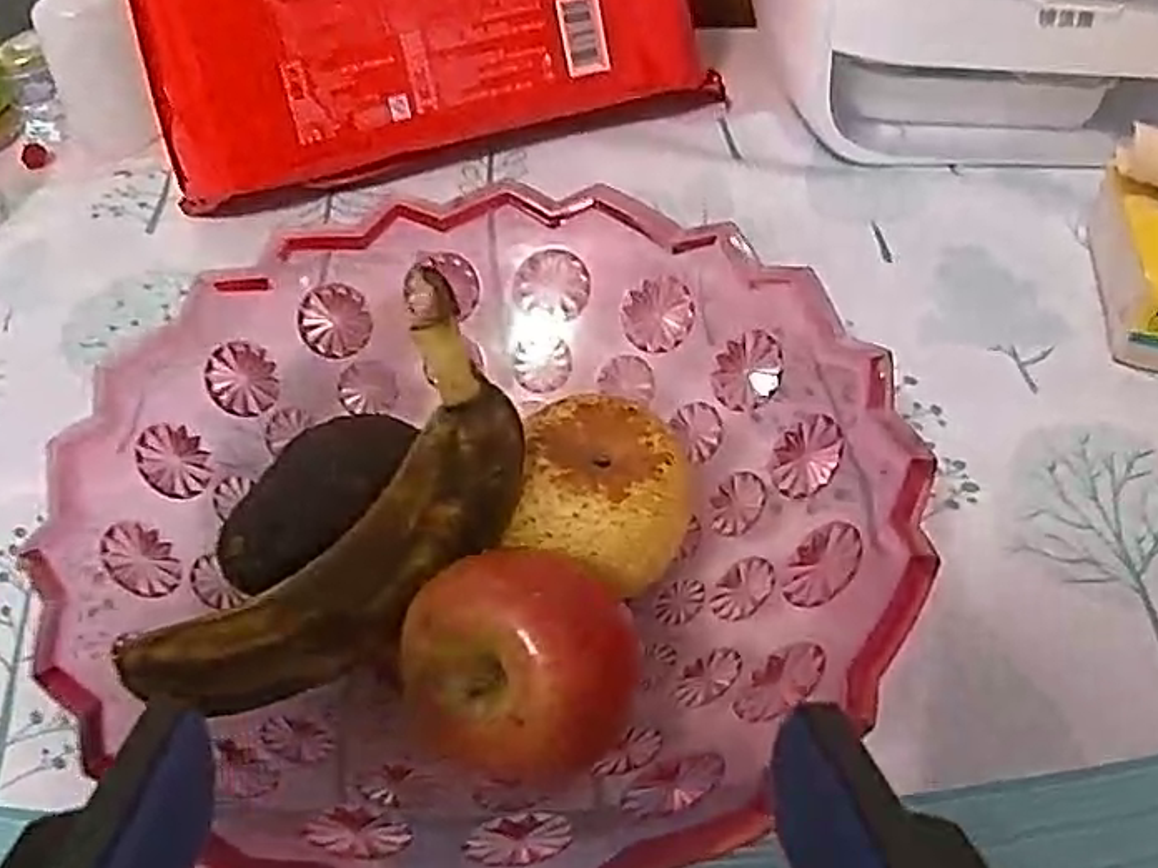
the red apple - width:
6.3 centimetres.
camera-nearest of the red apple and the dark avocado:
The red apple.
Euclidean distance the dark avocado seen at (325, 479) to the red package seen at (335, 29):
26.0 centimetres.
